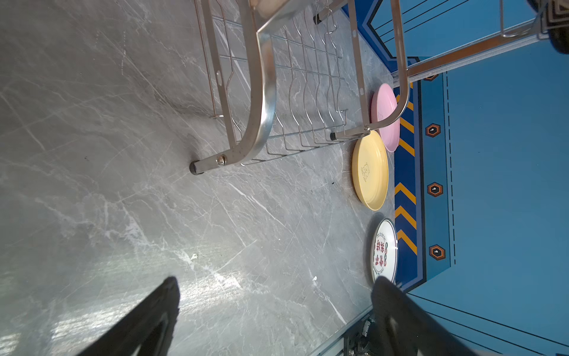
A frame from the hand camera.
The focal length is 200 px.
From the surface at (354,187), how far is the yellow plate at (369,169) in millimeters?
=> 92 mm
